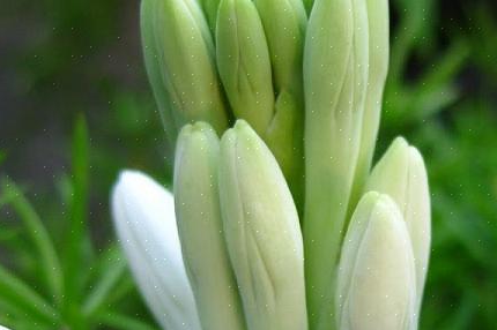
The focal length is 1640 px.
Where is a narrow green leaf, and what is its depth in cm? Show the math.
Location: (76, 214)
Edge pixels: (67, 304), (81, 117)
Span in pixels = sqrt((81 - 67)^2 + (304 - 117)^2) = 188 px
Real span: about 4.0 cm
Depth = focal length * real span / span in pixels = 1640 * 4.0 / 188 = 34.9 cm
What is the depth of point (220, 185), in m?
0.28
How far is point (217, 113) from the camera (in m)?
0.29
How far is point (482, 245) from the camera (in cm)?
46.5
